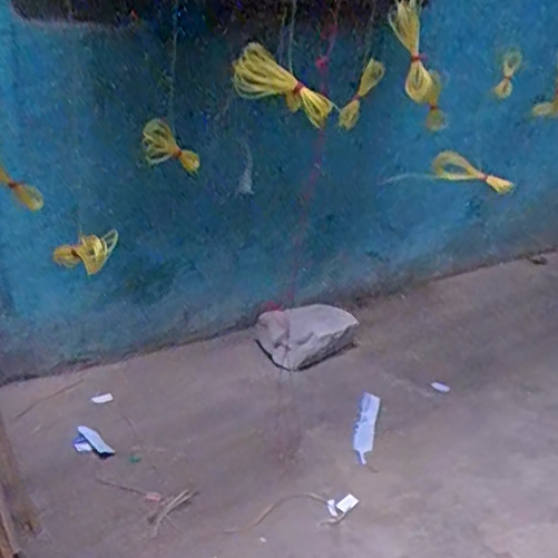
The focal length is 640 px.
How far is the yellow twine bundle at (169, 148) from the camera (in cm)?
77.6
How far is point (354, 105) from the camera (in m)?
0.90
